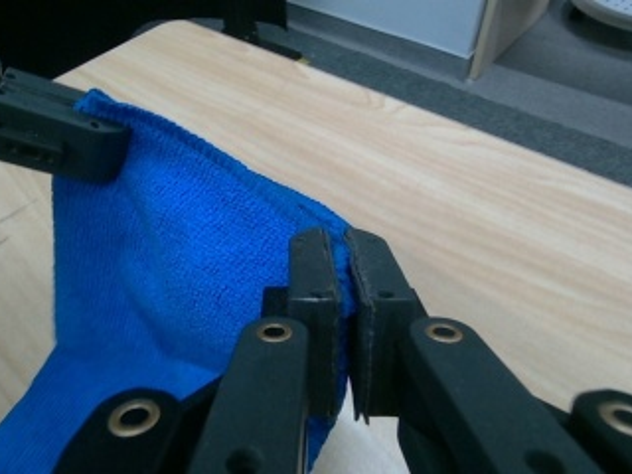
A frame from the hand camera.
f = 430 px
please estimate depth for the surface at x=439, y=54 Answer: 1428 mm.
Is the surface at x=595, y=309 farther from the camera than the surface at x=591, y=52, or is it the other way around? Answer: The surface at x=591, y=52.
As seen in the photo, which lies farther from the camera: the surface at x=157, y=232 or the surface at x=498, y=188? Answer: The surface at x=498, y=188.
